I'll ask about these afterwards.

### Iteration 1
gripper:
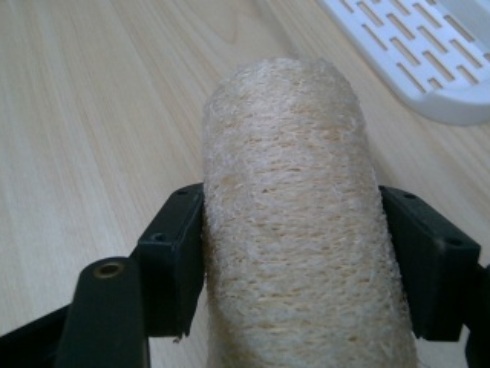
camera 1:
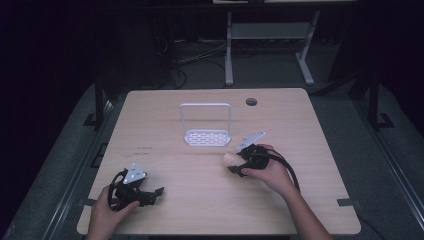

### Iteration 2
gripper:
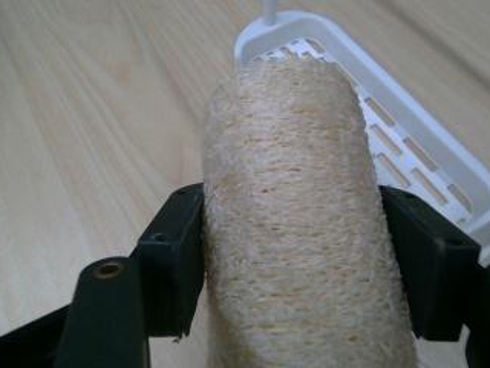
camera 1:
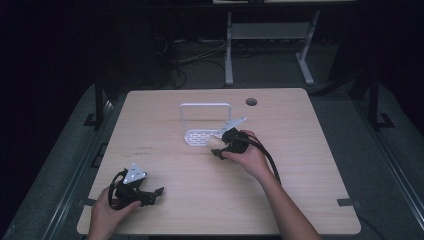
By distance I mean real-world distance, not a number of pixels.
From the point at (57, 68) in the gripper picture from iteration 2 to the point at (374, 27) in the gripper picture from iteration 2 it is 20.1 centimetres.
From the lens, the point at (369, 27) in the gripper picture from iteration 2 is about 21.2 centimetres away.
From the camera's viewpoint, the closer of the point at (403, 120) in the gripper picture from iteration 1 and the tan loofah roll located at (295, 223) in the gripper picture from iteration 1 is the tan loofah roll located at (295, 223) in the gripper picture from iteration 1.
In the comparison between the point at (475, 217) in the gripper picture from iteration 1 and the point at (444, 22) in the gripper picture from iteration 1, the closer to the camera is the point at (475, 217) in the gripper picture from iteration 1.
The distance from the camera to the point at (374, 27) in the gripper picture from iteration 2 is 21.2 centimetres.
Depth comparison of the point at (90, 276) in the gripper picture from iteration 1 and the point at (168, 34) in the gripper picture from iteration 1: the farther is the point at (168, 34) in the gripper picture from iteration 1.
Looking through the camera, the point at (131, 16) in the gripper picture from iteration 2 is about 22.5 centimetres away.
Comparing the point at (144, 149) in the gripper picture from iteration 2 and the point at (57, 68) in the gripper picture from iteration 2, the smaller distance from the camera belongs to the point at (144, 149) in the gripper picture from iteration 2.
